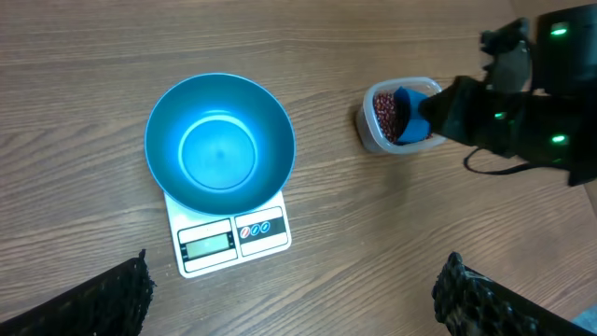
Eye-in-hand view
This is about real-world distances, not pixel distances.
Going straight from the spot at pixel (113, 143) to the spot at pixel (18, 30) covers 18.3 cm.
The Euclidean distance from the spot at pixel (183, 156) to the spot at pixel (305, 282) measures 24.6 cm.
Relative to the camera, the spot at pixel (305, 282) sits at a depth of 44.2 cm.
